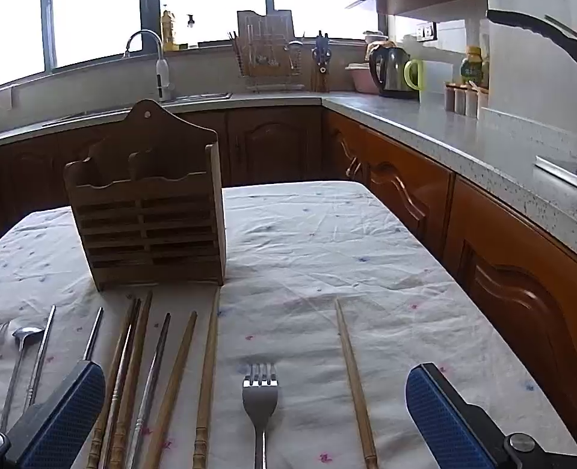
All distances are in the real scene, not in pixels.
[INFO] pixel (390,5) distance from pixel (305,72): 563 mm
[INFO] 3D dist pixel (4,338) to pixel (145,394): 183 mm
[INFO] pixel (284,68) depth value: 1575 mm
[INFO] distance camera to pixel (305,72): 1616 mm
